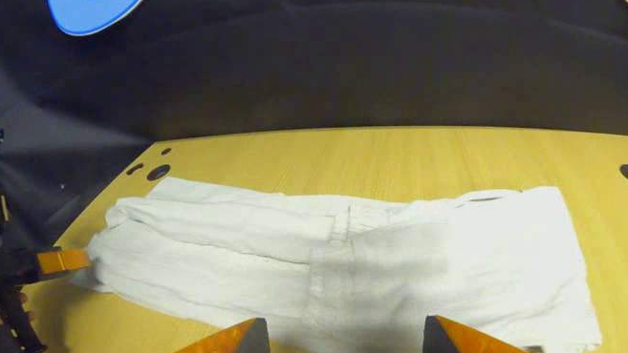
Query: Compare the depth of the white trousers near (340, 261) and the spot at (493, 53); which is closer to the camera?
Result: the white trousers near (340, 261)
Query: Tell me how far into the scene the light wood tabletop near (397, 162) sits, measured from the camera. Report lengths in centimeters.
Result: 42.7 centimeters
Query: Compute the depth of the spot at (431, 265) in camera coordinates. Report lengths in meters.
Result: 0.243 meters
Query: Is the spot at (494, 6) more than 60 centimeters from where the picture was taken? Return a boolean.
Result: false
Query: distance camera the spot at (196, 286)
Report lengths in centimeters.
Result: 30.4 centimeters
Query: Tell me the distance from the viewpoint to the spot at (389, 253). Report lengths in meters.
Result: 0.267 meters
